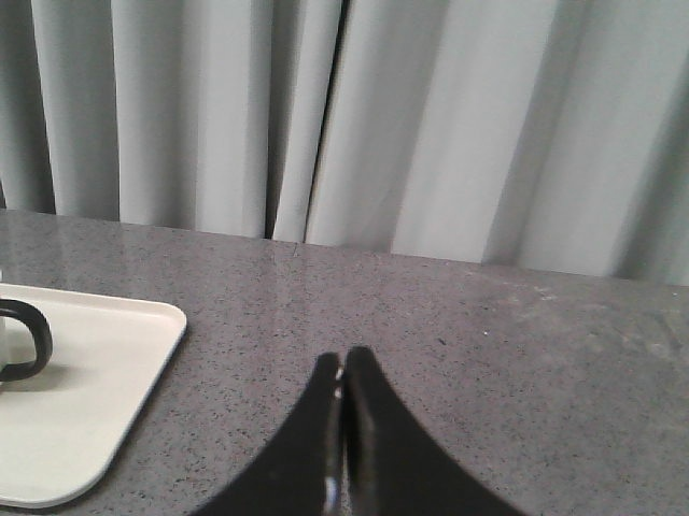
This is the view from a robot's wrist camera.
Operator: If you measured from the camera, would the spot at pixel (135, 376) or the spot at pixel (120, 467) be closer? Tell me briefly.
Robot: Should be the spot at pixel (120, 467).
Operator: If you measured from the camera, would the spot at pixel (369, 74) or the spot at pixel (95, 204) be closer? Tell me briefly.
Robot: Should be the spot at pixel (369, 74).
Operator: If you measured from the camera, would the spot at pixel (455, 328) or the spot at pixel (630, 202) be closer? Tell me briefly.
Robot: Should be the spot at pixel (455, 328).
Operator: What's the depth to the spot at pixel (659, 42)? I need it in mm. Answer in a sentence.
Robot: It's about 586 mm away.
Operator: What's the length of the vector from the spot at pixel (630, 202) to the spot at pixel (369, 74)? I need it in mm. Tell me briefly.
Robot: Estimated: 356 mm.
